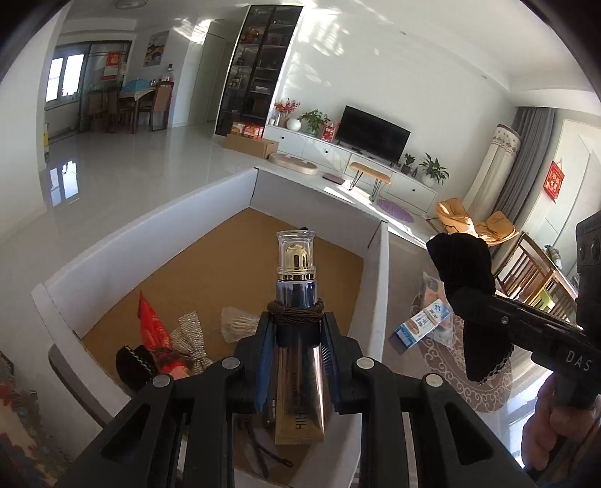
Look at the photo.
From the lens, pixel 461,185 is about 2.384 metres away.
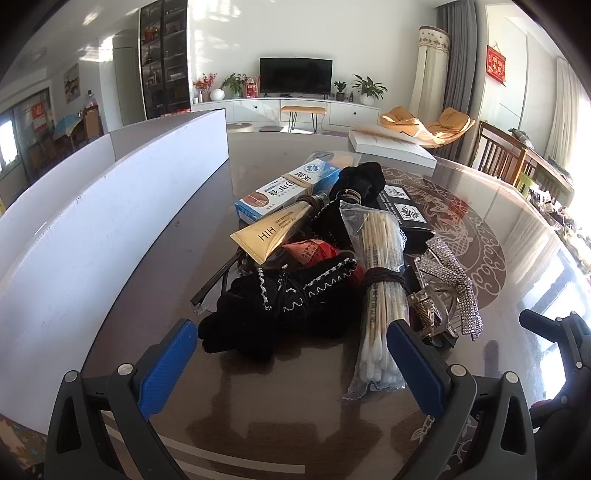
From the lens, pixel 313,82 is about 2.194 metres away.
